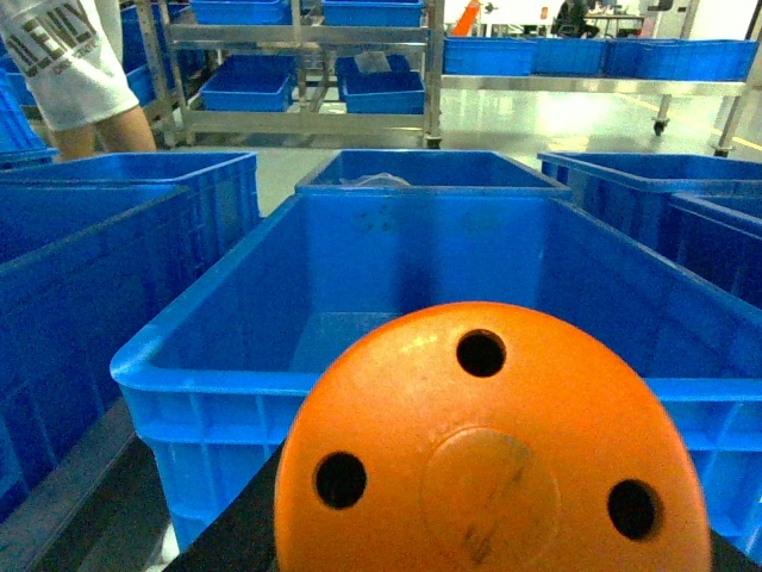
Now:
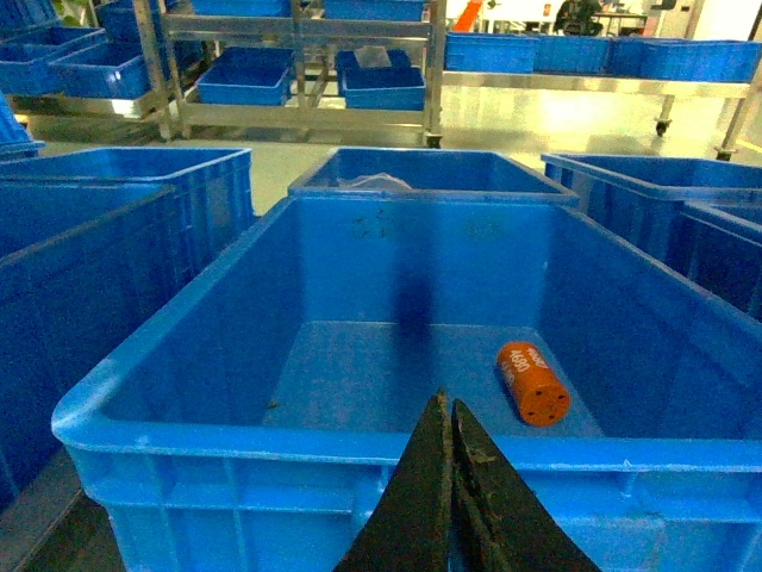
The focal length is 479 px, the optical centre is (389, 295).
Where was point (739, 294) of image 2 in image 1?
[724, 276]
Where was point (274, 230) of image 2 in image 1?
[284, 223]
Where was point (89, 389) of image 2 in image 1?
[137, 346]
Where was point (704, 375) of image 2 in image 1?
[681, 344]
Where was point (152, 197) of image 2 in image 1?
[168, 196]
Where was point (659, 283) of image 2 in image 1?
[641, 263]
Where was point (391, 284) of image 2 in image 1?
[394, 275]
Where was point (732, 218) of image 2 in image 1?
[717, 207]
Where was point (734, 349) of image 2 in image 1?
[705, 317]
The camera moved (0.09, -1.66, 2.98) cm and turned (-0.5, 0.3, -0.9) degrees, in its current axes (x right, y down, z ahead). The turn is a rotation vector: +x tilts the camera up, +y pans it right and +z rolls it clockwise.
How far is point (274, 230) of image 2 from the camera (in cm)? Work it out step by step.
Same point in image 1: (284, 223)
Lens distortion: small
With the camera's turn undone = (284, 223) rotated by (0.5, -0.3, 0.9) degrees = (282, 217)
Parallax in y = 217 - 230 = -13 px
Pixels from centre = 217 - 295 = -78 px
Depth = (focal length × move down - pixels from centre × move ahead) / parallax = (479 × (-1.66) - (-78) × 2.98) / (-13) = (-795.14 - (-232.44)) / (-13) = -562.7 / (-13) = 43.3 cm
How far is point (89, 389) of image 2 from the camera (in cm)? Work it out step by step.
Same point in image 1: (137, 346)
Lens distortion: small
With the camera's turn undone = (137, 346) rotated by (0.5, -0.3, 0.9) degrees = (133, 338)
Parallax in y = 338 - 389 = -51 px
Pixels from centre = 338 - 295 = 43 px
Depth = (focal length × move down - pixels from centre × move ahead) / parallax = (479 × (-1.66) - 43 × 2.98) / (-51) = (-795.14 - 128.14) / (-51) = -923.28 / (-51) = 18.1 cm
